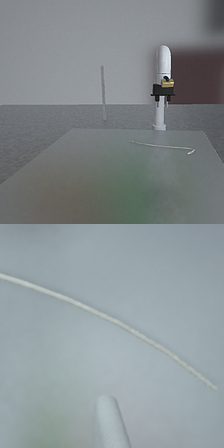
the point at (112, 238) observed depth - 334 millimetres
the point at (44, 290) depth - 336 millimetres
the point at (116, 338) camera distance - 369 millimetres
